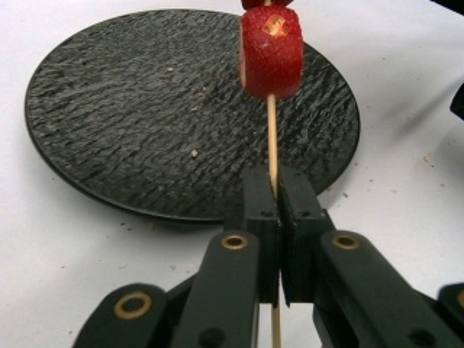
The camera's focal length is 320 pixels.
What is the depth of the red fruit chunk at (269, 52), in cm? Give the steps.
Physical size ≈ 1.9 cm
Edge pixels: (241, 52), (302, 52)
Apparent size = 302 − 241 = 61 px
Distance from the camera = focal length × physical size / apparent size = 320 × 1.9 / 61 = 10.0 cm
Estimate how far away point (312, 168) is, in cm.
17.8
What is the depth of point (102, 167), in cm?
16.1
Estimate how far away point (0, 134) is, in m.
0.19
